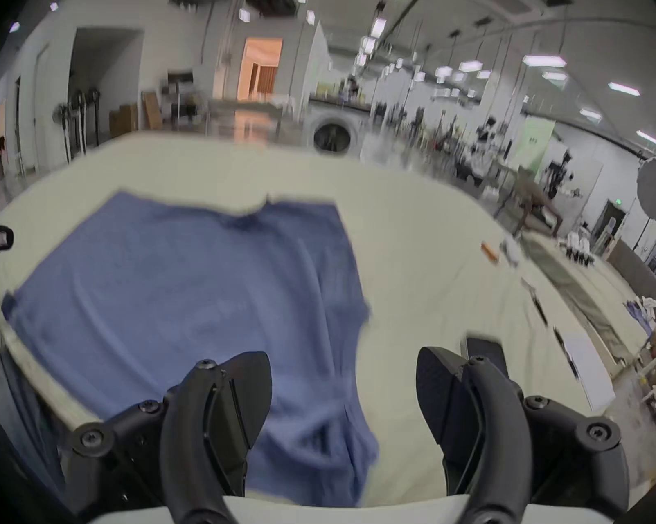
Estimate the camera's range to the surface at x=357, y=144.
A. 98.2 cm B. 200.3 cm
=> B.
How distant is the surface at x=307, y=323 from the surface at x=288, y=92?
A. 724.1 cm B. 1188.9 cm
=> A.
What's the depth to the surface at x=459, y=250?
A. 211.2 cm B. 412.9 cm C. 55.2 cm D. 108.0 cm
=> C.
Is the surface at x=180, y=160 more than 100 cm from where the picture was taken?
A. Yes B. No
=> B.
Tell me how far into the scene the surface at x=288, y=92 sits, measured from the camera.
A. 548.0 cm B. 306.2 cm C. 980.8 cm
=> A.
